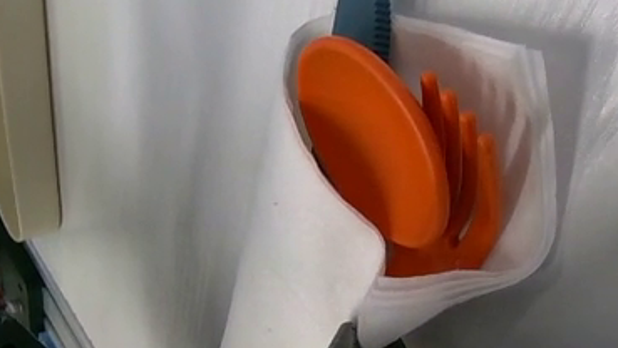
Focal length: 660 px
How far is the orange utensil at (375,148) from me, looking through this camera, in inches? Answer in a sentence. The distance between the camera and the orange utensil at (375,148) comes out to 4.7 inches.
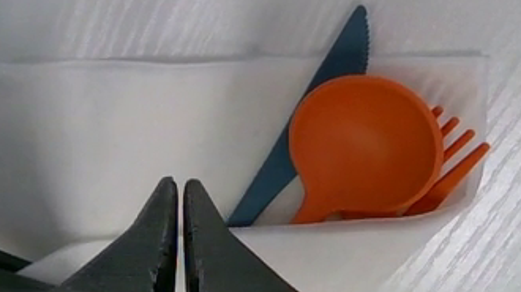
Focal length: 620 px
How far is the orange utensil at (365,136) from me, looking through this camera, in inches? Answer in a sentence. The distance between the camera and the orange utensil at (365,136) comes out to 6.9 inches.
